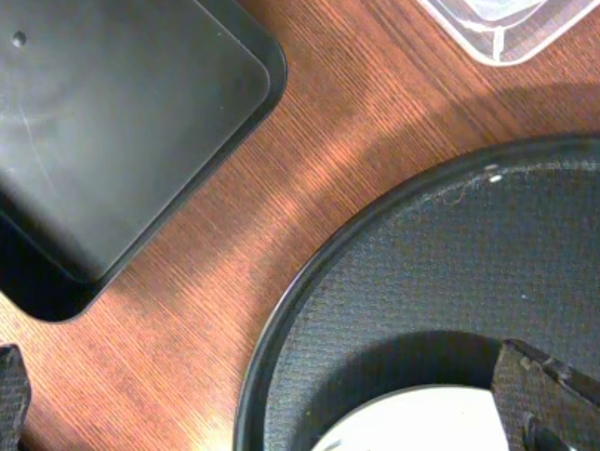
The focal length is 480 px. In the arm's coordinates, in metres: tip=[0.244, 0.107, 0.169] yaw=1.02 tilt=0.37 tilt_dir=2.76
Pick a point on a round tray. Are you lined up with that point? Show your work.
Round tray: pixel (554, 242)
Where the gripper would land: (284, 230)
Gap right in the image ≈ 0.149 m
Gap up in the image ≈ -0.004 m
Image right, in the arm's axes = (cos(yaw), sin(yaw)) = (cos(1.02), sin(1.02)) = (0.523, 0.852)
Image up, in the arm's axes = (-sin(yaw), cos(yaw)) = (-0.852, 0.523)
Move = gap right × image right + gap up × image up = 0.149 × (0.523, 0.852) + (-0.004) × (-0.852, 0.523) = (0.081, 0.125) m
Goal = tip + move = (0.244, 0.107) + (0.081, 0.125) = (0.325, 0.232) m
Distance to move = √(0.081² + 0.125²) = 0.149 m
Lined up (within 0.02 m)? 0.149 ≥ 0.02, so no
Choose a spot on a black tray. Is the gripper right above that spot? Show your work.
Black tray: pixel (42, 73)
Where the gripper would land: (284, 230)
Gap right in the image ≈ -0.139 m
Gap up in the image ≈ 0.088 m
Image right, in the arm's axes = (cos(yaw), sin(yaw)) = (cos(1.02), sin(1.02)) = (0.523, 0.852)
Image up, in the arm's axes = (-sin(yaw), cos(yaw)) = (-0.852, 0.523)
Move = gap right × image right + gap up × image up = -0.139 × (0.523, 0.852) + 0.088 × (-0.852, 0.523) = (-0.148, -0.072) m
Goal = tip + move = (0.244, 0.107) + (-0.148, -0.072) = (0.096, 0.035) m
Distance to move = √((-0.148)² + (-0.072)²) = 0.165 m
Lined up (within 0.02 m)? 0.165 ≥ 0.02, so no
